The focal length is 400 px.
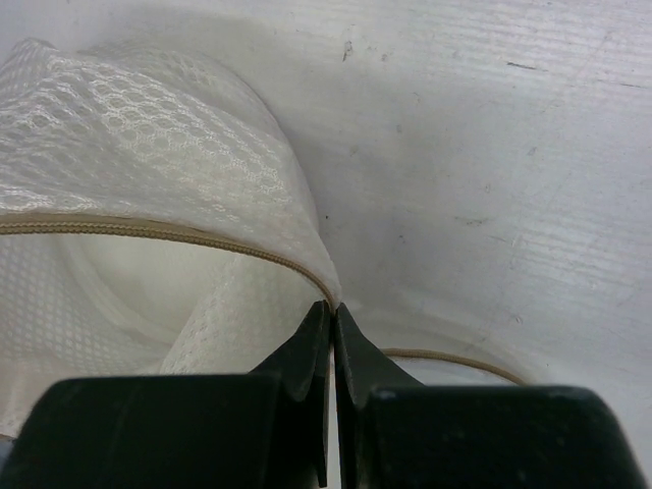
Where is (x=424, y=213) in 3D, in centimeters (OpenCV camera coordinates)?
(3.7, -1.5, 16.5)

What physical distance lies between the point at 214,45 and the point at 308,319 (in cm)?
12.4

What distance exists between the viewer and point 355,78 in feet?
0.511

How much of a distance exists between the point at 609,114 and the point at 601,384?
109 millimetres

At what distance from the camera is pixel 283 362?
90mm

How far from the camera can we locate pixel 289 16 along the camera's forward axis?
0.155 meters

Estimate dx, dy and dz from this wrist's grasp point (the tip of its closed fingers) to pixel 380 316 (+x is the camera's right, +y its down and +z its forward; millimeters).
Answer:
(23, 13, 39)

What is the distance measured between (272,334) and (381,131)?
3.57 inches

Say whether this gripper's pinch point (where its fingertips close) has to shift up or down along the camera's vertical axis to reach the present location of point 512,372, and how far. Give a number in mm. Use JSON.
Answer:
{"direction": "down", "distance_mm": 36}

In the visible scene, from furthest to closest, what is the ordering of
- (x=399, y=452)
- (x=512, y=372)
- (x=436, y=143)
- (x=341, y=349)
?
(x=512, y=372) > (x=436, y=143) > (x=341, y=349) > (x=399, y=452)

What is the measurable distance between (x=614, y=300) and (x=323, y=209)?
0.122 m

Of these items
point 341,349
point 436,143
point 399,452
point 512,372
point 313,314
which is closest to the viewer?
point 399,452

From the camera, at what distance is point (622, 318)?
0.155 m

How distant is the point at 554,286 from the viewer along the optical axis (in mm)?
159

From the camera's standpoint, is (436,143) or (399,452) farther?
(436,143)

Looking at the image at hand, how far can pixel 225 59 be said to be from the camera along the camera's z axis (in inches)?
6.67

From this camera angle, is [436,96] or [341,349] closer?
[341,349]

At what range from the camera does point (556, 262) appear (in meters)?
0.156

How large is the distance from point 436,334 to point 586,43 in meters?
0.124

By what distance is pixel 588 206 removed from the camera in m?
0.146

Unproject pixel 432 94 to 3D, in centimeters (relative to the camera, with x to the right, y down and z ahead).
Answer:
(3.7, -5.9, 14.9)

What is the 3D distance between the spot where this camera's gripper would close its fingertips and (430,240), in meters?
0.051

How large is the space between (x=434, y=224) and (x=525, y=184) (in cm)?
3.7

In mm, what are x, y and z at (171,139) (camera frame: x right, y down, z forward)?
(-53, -37, 131)

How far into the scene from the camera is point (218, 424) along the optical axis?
0.106ft

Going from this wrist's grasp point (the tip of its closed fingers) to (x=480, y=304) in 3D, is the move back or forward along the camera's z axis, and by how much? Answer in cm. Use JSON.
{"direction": "forward", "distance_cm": 2.2}
